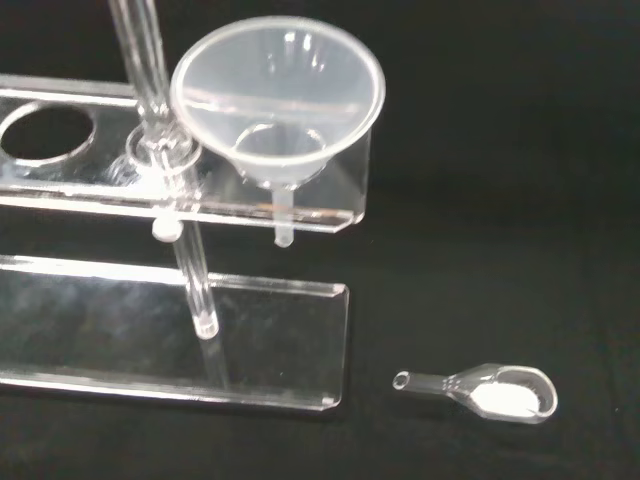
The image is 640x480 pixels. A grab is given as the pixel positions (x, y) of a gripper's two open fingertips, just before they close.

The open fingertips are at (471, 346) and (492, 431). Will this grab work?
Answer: Yes

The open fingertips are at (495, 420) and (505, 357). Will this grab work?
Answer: Yes

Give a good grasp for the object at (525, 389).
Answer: [[493, 417], [502, 359]]

